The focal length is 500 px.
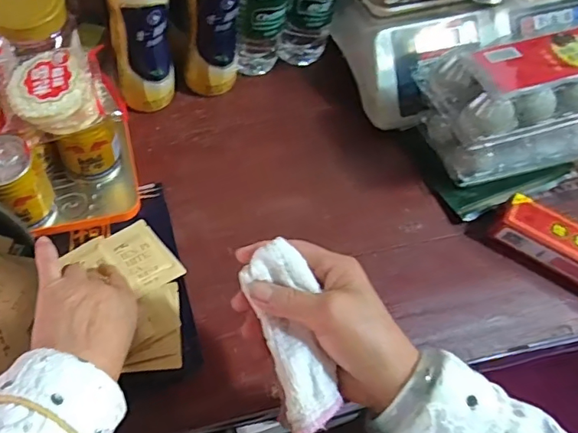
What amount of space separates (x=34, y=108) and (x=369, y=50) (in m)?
0.352

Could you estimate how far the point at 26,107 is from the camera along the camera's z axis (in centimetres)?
38.8

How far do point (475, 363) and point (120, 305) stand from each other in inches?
12.45

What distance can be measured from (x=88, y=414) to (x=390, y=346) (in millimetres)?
186

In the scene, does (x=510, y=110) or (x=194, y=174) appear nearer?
(x=510, y=110)

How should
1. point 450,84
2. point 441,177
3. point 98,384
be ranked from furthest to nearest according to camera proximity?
point 441,177
point 450,84
point 98,384

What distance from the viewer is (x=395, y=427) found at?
0.316 metres

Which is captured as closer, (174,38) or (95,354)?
(95,354)

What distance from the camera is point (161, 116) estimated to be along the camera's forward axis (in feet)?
1.820

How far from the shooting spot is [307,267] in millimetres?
340

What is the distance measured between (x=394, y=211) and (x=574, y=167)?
0.592ft

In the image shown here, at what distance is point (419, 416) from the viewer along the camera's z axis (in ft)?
1.016

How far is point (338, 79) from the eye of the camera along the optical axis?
2.028ft

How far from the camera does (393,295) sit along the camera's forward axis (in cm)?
50.3

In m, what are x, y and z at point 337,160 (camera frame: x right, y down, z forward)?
(0.047, -0.061, 0.562)

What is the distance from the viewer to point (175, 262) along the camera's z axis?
46.1cm

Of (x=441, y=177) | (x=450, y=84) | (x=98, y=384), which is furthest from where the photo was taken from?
(x=441, y=177)

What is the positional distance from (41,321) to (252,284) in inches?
5.95

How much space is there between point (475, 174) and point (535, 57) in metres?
0.113

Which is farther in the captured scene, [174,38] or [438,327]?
[174,38]

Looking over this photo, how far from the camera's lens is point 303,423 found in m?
0.304

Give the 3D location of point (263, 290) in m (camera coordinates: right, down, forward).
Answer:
(-0.019, 0.048, 0.330)

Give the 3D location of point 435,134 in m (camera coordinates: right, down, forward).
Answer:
(0.141, -0.084, 0.542)
